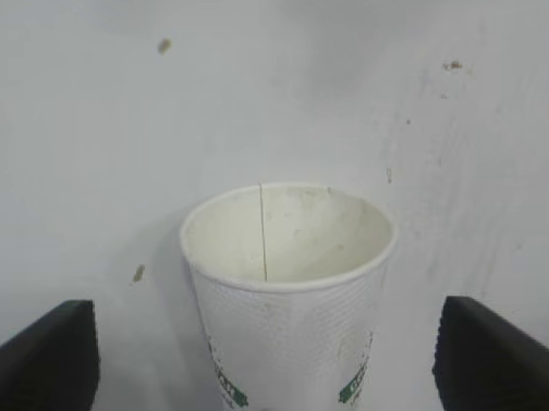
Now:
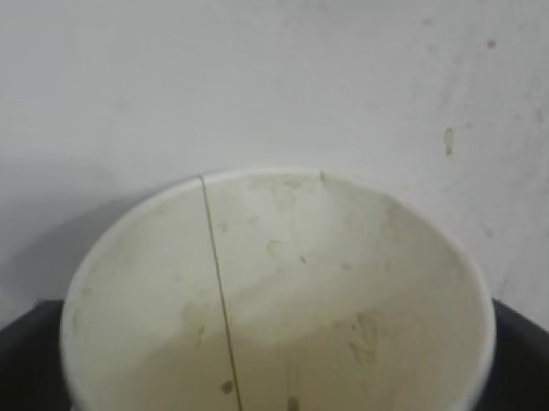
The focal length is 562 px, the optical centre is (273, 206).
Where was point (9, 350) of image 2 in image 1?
on the gripper
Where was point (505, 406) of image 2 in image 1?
on the gripper
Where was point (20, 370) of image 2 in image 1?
on the gripper
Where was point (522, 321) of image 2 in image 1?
on the gripper
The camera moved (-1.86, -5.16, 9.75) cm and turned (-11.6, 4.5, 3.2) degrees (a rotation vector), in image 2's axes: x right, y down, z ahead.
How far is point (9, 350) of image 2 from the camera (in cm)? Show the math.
In image 1: it moves with the camera, so can't triangulate
Depth by eye ≈ 9.5 cm
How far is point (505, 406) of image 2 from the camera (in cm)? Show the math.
In image 1: it moves with the camera, so can't triangulate
Depth by eye ≈ 10.5 cm
